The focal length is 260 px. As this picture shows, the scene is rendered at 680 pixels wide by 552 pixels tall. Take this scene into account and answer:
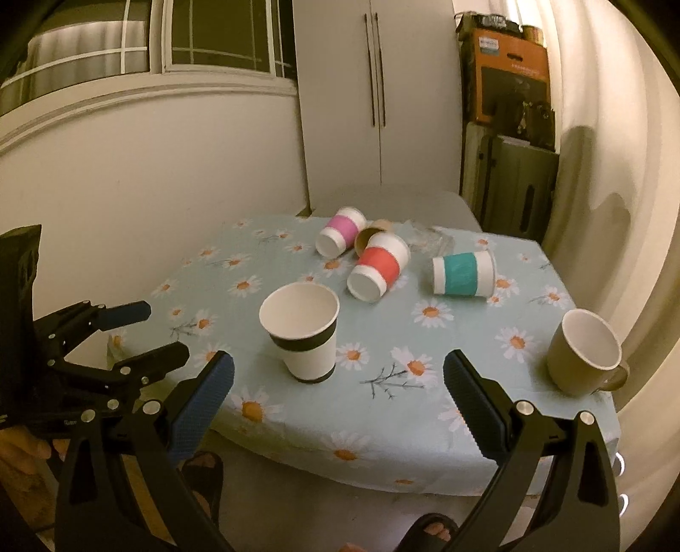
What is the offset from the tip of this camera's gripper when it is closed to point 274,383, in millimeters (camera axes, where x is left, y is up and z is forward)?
(71, -76, 141)

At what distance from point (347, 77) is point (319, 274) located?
1.444 meters

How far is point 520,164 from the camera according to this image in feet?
2.670

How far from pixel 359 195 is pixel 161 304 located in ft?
2.435

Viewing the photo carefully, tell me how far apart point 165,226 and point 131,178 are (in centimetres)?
22.2

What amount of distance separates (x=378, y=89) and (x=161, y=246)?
4.583 feet

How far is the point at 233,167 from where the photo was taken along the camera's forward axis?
3.371 ft

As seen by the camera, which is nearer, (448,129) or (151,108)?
(151,108)

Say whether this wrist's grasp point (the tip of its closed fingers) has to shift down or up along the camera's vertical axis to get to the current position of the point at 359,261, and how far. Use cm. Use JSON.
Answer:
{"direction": "up", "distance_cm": 6.7}

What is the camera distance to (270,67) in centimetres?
106.0

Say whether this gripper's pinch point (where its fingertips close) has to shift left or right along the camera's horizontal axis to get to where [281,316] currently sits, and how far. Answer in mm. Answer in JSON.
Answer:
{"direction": "left", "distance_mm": 51}

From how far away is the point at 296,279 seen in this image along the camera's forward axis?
436 millimetres

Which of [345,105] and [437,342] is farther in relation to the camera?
[345,105]

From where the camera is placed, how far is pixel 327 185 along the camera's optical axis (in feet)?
5.504

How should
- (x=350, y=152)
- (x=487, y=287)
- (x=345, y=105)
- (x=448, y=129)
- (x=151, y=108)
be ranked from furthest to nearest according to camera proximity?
1. (x=350, y=152)
2. (x=345, y=105)
3. (x=448, y=129)
4. (x=151, y=108)
5. (x=487, y=287)

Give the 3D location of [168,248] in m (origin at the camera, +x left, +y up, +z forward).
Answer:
(0.591, 0.118, 0.770)

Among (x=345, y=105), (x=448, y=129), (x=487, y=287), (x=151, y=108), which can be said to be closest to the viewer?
(x=487, y=287)

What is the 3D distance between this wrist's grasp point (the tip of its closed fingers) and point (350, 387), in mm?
153

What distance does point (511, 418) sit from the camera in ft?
0.207

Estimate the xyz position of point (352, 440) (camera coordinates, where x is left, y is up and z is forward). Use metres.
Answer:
(-0.015, -0.148, 0.213)

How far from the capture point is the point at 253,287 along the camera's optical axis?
42.6cm

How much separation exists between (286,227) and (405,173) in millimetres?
1151

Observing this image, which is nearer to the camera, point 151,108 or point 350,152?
point 151,108

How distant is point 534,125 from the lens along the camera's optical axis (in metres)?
0.724

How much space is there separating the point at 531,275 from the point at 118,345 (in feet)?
2.443

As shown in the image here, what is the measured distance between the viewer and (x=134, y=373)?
108 millimetres

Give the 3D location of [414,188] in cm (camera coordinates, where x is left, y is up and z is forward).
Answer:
(-30.6, 37.3, 95.7)
